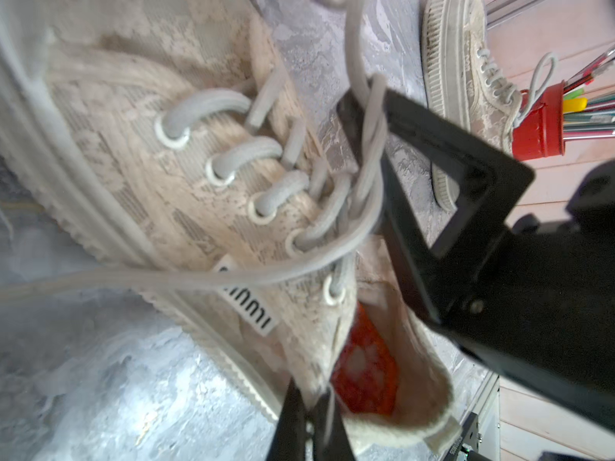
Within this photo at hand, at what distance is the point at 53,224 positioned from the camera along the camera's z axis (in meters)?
0.092

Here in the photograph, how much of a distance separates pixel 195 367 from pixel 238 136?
0.339 feet

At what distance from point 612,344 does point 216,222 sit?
0.109 metres

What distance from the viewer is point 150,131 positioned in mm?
77

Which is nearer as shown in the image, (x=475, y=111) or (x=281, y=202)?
(x=281, y=202)

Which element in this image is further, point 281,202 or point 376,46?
point 376,46

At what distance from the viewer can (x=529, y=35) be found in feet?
1.740

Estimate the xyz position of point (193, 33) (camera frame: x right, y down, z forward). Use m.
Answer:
(-0.041, -0.066, 0.094)

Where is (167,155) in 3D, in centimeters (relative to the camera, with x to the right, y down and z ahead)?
(-4.2, -2.1, 7.8)

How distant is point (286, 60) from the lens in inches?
6.54

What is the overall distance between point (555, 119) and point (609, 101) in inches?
2.98

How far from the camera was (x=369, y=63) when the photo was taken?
0.764 ft

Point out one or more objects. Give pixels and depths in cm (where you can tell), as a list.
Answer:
- red-orange insole [363, 370]
- shoe [187, 179]: 8.0 cm

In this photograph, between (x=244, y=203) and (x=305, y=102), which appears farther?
(x=305, y=102)

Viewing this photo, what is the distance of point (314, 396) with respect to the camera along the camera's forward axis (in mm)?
76

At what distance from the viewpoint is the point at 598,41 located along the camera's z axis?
1.546ft

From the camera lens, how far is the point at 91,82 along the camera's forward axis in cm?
7.1

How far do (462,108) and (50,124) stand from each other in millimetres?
341
